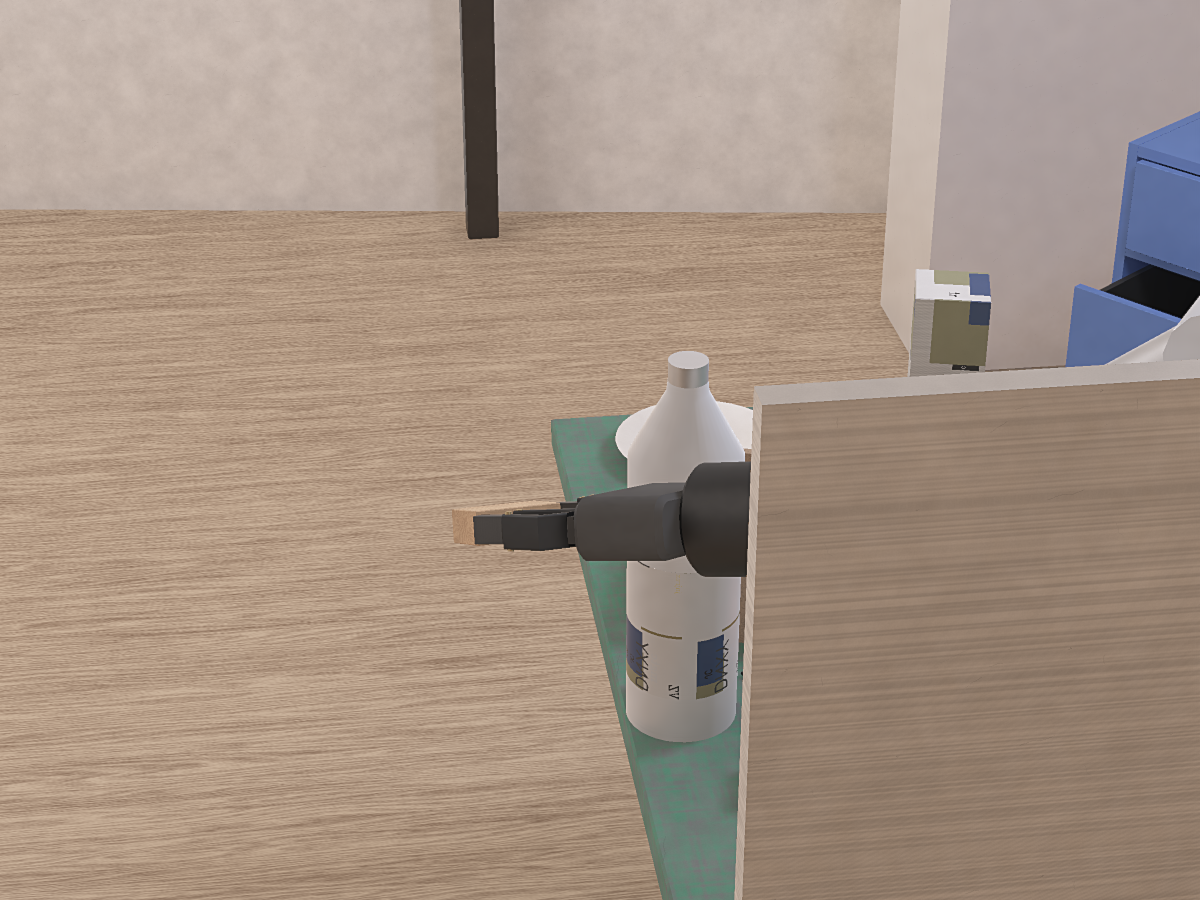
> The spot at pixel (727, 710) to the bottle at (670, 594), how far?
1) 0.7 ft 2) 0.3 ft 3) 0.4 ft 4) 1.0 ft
3
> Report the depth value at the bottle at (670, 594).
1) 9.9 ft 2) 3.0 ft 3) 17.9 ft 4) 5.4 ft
4
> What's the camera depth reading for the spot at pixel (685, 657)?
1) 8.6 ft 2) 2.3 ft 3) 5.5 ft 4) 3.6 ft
3
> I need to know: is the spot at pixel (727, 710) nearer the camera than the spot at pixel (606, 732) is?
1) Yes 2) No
1
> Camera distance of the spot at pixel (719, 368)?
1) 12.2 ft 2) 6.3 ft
1
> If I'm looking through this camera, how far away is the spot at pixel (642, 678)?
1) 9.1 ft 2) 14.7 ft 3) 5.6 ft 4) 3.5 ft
3
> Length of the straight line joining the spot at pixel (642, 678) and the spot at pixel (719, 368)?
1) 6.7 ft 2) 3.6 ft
1
